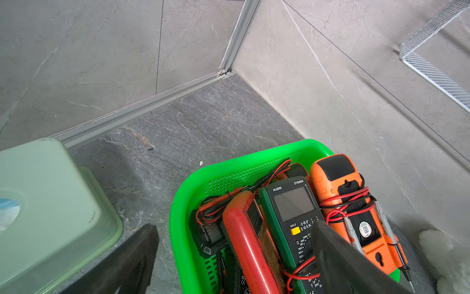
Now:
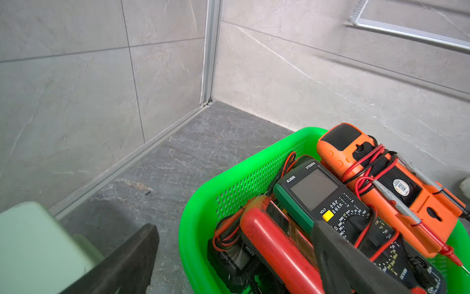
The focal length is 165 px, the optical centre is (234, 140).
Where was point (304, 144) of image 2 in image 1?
[301, 154]
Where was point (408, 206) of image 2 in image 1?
[362, 246]
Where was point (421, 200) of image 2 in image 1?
[376, 245]
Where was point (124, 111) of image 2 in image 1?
[143, 60]
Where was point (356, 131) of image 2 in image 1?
[351, 167]
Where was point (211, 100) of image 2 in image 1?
[230, 70]
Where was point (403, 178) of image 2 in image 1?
[370, 223]
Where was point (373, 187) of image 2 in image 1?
[342, 221]
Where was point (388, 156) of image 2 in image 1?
[367, 200]
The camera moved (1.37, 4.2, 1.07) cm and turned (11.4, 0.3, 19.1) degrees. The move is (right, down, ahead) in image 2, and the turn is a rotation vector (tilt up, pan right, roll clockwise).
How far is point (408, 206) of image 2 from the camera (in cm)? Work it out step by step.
Same point in image 1: (362, 246)
Lens distortion: small, but non-square pixels can throw off triangulation
Depth by eye ≈ 20.3 cm
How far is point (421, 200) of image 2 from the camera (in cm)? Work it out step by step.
Same point in image 1: (376, 245)
Lens distortion: small, but non-square pixels can throw off triangulation
Depth by eye ≈ 20.3 cm
